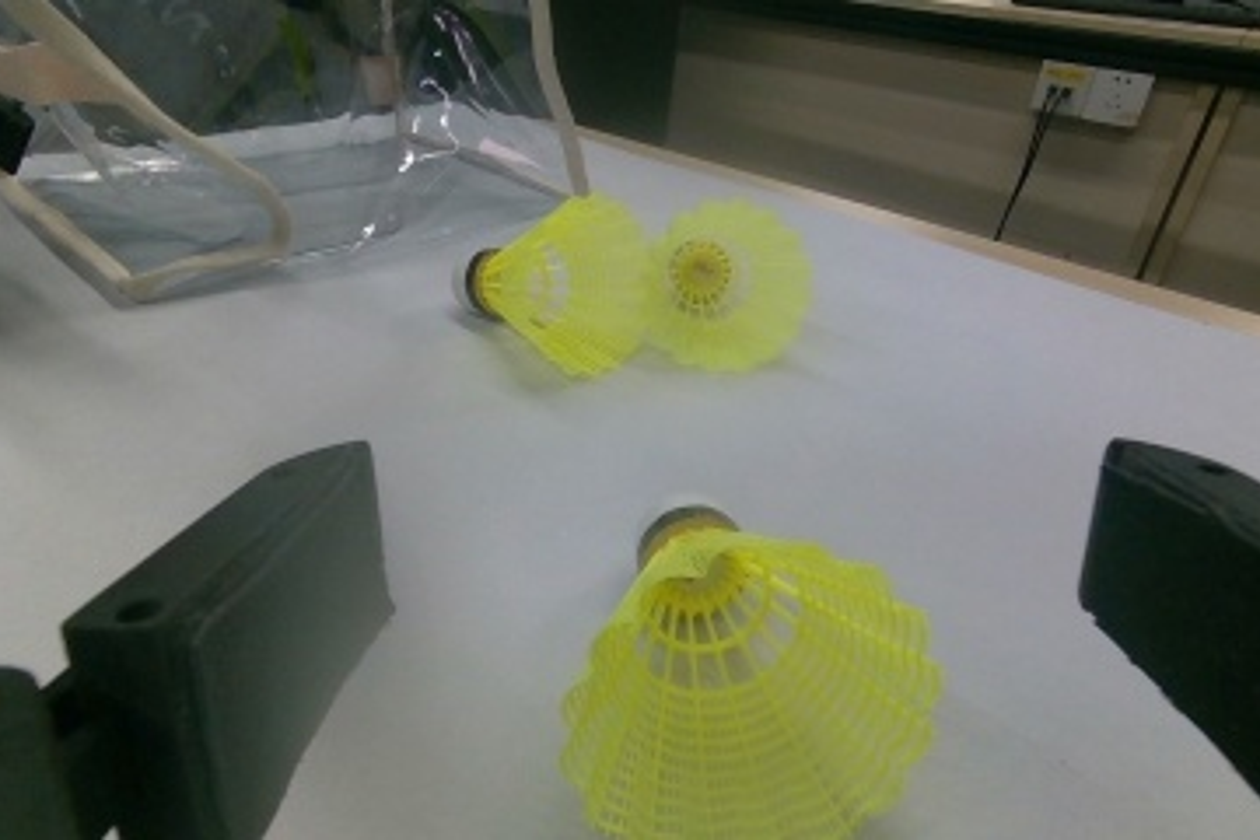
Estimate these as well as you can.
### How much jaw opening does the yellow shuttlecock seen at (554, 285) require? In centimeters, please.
Just about 5.6 centimeters.

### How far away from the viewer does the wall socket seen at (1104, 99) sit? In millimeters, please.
Estimated at 1209 millimeters.

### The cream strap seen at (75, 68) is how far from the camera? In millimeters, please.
Close to 237 millimeters.

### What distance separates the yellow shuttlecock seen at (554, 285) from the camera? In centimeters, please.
About 28.9 centimeters.

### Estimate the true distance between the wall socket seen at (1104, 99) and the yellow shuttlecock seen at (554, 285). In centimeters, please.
roughly 127.1 centimeters

